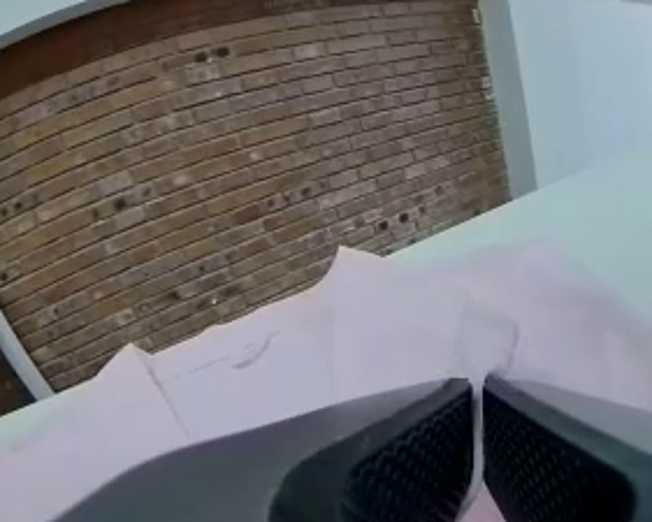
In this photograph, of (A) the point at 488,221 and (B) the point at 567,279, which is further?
(A) the point at 488,221

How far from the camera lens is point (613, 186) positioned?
0.31 m

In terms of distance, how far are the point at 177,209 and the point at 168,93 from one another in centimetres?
36.5

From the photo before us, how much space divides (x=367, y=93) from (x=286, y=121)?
316 mm

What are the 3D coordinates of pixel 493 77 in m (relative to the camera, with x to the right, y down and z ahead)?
(0.693, -0.825, 1.295)

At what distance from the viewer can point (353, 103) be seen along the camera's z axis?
1.23 meters

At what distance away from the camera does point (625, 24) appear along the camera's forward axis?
1356mm

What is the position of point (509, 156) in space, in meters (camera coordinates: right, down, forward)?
(0.826, -0.488, 1.418)

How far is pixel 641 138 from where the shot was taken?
168.1cm

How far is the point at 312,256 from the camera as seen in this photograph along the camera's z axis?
136.9cm

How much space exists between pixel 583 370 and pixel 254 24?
4.280ft

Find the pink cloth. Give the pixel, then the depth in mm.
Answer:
[495, 325], 195 mm

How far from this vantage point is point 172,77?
107.2 cm

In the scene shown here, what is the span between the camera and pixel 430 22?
3.860ft

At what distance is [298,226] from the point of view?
1323mm

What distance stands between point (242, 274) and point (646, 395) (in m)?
1.29

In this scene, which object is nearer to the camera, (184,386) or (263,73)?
(184,386)

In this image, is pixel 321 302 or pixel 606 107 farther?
pixel 606 107
